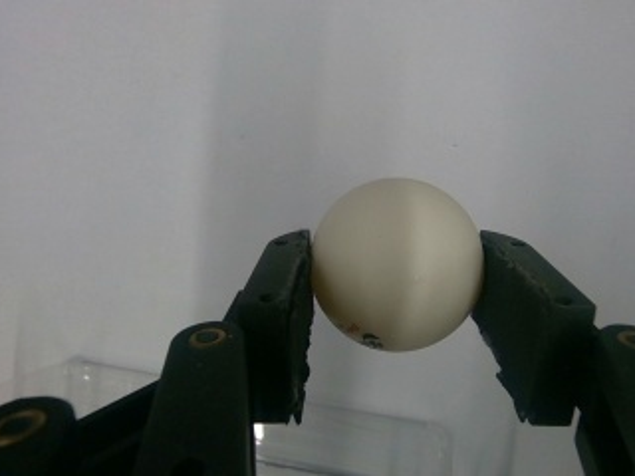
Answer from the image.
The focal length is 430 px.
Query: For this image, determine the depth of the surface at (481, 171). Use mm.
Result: Roughly 231 mm.
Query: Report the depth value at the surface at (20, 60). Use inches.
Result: Roughly 12.4 in.
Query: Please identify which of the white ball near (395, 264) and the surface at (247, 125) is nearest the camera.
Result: The white ball near (395, 264).
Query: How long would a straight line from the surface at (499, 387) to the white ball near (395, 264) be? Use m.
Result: Roughly 0.197 m.
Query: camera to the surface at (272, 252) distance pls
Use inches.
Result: Roughly 3.5 in.
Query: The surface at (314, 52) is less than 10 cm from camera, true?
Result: Nope.
